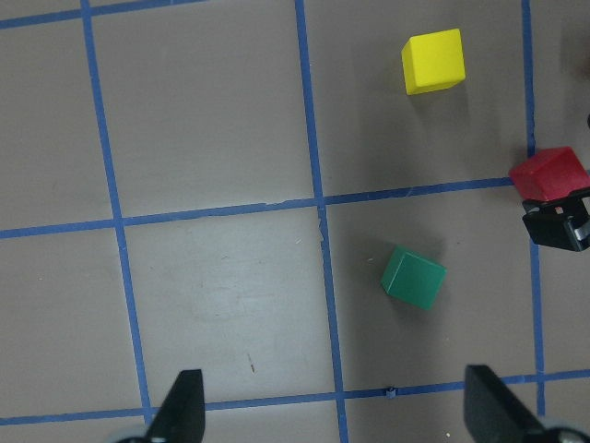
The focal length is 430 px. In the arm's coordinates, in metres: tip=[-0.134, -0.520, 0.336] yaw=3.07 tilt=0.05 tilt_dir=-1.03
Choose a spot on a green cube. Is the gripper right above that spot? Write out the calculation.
Green cube: at (412, 279)
Going straight down, the gripper lands at: (318, 250)
Error right in the image ≈ 0.098 m
Error up in the image ≈ -0.025 m
Image right, in the arm's axes = (cos(yaw), sin(yaw)) = (cos(3.07), sin(3.07)) = (-0.997, 0.072)
Image up, in the arm's axes = (-sin(yaw), cos(yaw)) = (-0.072, -0.997)
Move = error right × image right + error up × image up = 0.098 × (-0.997, 0.072) + (-0.025) × (-0.072, -0.997) = (-0.096, 0.032) m
Target = tip + move = (-0.134, -0.520) + (-0.096, 0.032) = (-0.230, -0.488) m
Distance to move = √((-0.096)² + 0.032²) = 0.101 m
Lined up (within 0.02 m)? 0.101 ≥ 0.02, so no
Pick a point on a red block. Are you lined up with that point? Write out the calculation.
Red block: at (554, 173)
Going straight down, the gripper lands at: (318, 250)
Error right in the image ≈ 0.241 m
Error up in the image ≈ 0.083 m
Image right, in the arm's axes = (cos(yaw), sin(yaw)) = (cos(3.07), sin(3.07)) = (-0.997, 0.072)
Image up, in the arm's axes = (-sin(yaw), cos(yaw)) = (-0.072, -0.997)
Move = error right × image right + error up × image up = 0.241 × (-0.997, 0.072) + 0.083 × (-0.072, -0.997) = (-0.246, -0.065) m
Target = tip + move = (-0.134, -0.520) + (-0.246, -0.065) = (-0.380, -0.585) m
Distance to move = √((-0.246)² + (-0.065)²) = 0.254 m
Lined up (within 0.02 m)? 0.254 ≥ 0.02, so no
